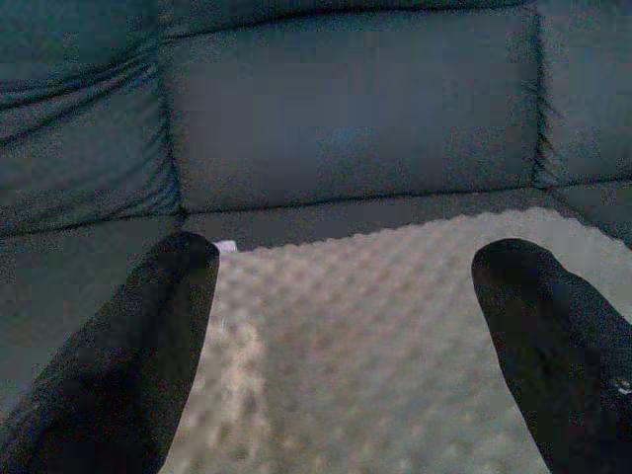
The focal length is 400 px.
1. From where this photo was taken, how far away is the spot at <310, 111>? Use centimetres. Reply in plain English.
The distance between the lens and the spot at <310, 111> is 52.8 centimetres.
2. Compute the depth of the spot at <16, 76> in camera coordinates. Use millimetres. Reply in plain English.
From the lens, the spot at <16, 76> is about 470 millimetres away.
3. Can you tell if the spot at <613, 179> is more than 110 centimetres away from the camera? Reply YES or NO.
NO
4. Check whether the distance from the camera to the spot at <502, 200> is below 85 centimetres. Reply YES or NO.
YES
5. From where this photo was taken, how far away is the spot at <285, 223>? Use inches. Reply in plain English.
From the lens, the spot at <285, 223> is about 20.3 inches away.
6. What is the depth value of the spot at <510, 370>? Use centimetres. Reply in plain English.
The depth of the spot at <510, 370> is 8.5 centimetres.
